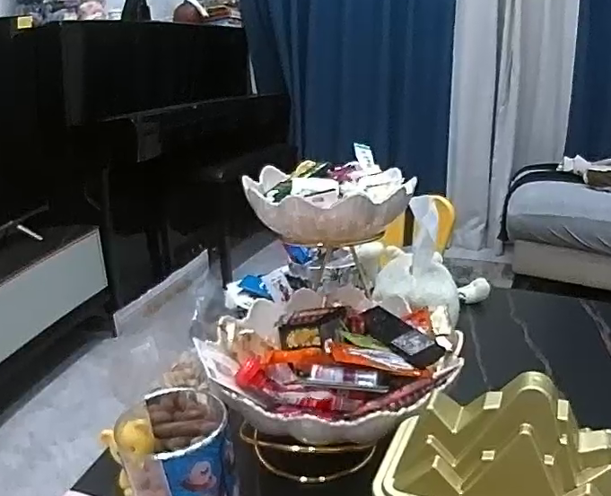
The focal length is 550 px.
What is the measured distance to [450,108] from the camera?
2470 mm

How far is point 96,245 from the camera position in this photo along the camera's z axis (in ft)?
5.668

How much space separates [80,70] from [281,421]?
5.572 feet

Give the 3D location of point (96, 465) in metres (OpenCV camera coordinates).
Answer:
(-0.253, 0.235, 0.580)

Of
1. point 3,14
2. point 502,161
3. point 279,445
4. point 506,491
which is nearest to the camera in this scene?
point 506,491

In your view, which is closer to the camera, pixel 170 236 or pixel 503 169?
pixel 170 236

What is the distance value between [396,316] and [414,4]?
217.7 cm

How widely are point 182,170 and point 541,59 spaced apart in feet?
5.389

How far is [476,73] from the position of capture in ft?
7.830

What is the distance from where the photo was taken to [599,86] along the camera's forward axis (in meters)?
2.253

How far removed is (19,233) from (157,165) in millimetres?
552

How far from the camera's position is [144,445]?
0.514 m

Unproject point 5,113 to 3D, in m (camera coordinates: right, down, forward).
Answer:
(-1.003, -0.511, 1.641)

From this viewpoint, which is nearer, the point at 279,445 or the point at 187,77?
the point at 279,445

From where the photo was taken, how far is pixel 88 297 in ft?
5.615

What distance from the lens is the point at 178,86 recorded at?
2.361 m

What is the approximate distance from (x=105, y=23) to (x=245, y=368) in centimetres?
173.8

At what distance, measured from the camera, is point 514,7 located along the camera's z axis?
2.250 metres

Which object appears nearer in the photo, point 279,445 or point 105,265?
point 279,445

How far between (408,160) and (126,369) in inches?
85.82

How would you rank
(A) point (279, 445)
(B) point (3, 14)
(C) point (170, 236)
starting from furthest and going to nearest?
(C) point (170, 236) > (B) point (3, 14) > (A) point (279, 445)

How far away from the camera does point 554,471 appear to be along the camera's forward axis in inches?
13.20

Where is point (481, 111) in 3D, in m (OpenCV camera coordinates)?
(0.772, -0.660, 2.425)
